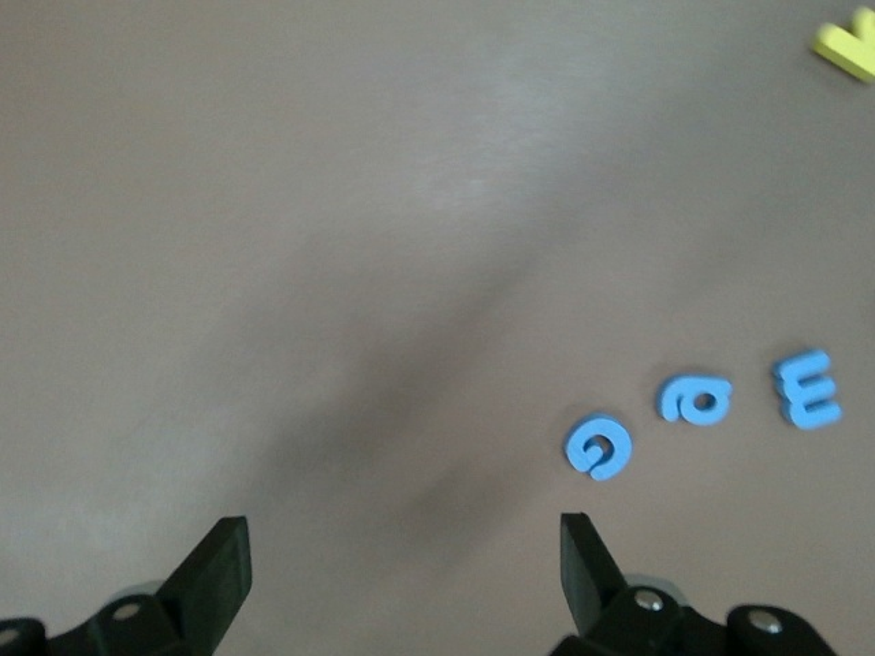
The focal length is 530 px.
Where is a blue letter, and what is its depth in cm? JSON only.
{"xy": [810, 409], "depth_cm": 26.2}
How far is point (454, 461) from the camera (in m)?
0.27
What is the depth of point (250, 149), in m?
0.24
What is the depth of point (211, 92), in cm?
23.9
